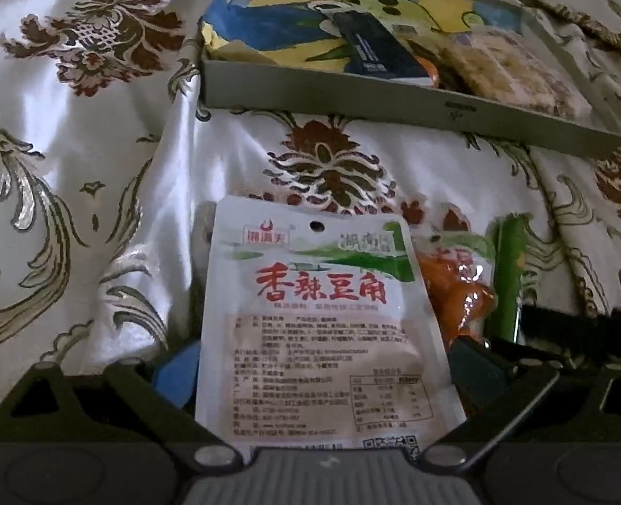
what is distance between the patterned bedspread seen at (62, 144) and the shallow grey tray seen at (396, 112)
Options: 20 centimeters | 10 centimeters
20 centimeters

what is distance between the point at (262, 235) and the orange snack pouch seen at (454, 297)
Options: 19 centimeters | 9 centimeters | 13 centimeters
9 centimeters

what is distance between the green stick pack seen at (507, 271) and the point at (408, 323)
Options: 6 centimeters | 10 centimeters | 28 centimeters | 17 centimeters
10 centimeters

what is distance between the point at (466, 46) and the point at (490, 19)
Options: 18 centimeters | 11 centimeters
18 centimeters

